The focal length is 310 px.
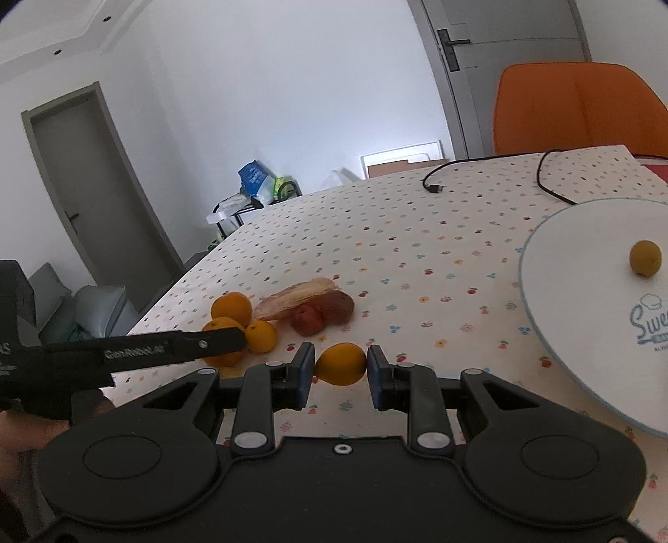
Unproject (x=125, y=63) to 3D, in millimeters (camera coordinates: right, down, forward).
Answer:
(-1823, -1775, 1644)

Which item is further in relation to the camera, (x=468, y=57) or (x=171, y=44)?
(x=171, y=44)

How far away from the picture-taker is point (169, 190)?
91.21 inches

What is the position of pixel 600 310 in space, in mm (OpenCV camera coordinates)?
(159, 21, 144)

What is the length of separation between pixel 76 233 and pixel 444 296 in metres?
2.65

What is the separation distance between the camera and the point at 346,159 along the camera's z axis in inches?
68.54

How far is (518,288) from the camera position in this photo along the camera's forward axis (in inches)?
7.68

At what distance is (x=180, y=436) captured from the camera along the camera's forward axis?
5.2 cm

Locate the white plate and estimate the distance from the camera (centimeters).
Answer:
(585, 318), 14.4 centimeters

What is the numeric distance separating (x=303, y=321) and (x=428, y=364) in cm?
9.8

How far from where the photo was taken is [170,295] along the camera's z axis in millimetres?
406

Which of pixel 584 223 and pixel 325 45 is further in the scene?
pixel 325 45

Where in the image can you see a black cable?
(481,158)

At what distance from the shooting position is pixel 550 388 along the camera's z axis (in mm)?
129

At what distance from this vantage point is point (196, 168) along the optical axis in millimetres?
2115

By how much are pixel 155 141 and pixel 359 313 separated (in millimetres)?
2647

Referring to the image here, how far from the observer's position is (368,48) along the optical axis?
4.280 feet

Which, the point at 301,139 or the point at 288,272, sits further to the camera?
the point at 301,139

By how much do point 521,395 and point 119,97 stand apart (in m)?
3.13
